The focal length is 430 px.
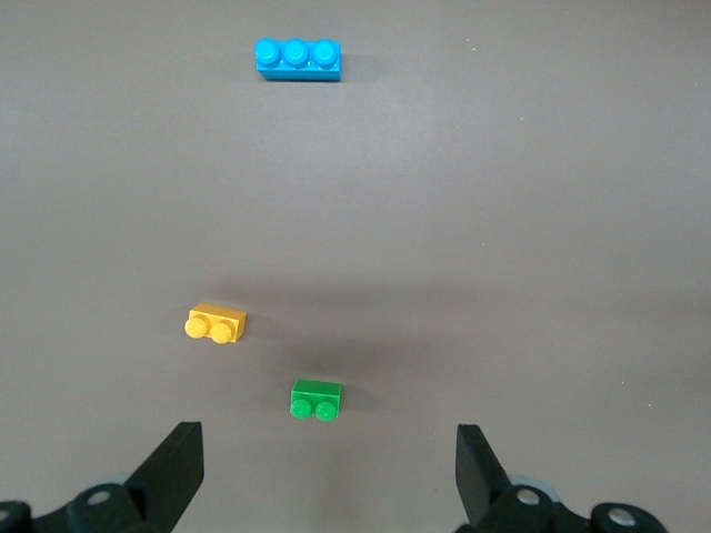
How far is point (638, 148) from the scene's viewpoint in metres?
0.533

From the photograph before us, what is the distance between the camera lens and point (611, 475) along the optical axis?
618 mm

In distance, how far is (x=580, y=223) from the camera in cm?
55.1

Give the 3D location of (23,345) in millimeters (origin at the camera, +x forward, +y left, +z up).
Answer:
(583, 458, -102)

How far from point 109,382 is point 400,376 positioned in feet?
1.324

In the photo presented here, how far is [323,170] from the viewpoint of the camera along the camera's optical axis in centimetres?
54.0

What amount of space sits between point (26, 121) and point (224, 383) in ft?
1.359

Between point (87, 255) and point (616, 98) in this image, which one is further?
point (87, 255)

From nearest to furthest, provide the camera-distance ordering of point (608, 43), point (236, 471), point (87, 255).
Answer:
point (608, 43) < point (87, 255) < point (236, 471)

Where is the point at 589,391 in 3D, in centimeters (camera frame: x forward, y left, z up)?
(59.3, -32.0, -16.7)

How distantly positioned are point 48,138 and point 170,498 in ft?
1.889

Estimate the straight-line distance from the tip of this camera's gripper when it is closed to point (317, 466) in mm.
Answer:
506

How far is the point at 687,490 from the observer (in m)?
0.622

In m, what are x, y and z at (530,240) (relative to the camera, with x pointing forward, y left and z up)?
(0.555, -0.222, 0.040)

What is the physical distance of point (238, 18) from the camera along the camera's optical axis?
50.7 centimetres

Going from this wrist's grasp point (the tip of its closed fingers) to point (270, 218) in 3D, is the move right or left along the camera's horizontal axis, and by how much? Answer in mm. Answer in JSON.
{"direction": "left", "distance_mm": 103}

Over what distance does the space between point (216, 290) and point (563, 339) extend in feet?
1.544

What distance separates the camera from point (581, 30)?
1.670ft

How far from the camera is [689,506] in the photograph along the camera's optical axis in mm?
627

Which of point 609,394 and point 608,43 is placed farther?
point 609,394

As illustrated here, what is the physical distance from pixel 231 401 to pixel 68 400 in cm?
23.0

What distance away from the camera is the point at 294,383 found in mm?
590

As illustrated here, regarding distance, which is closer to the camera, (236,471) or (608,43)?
(608,43)

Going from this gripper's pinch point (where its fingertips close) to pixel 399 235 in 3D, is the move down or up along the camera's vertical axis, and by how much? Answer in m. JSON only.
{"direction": "up", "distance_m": 0.108}

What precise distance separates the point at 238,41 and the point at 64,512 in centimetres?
52.7

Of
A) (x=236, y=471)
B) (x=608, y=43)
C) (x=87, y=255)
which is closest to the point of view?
(x=608, y=43)

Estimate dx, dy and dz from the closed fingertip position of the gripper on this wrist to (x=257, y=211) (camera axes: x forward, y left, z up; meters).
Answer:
(0.385, 0.119, 0.139)
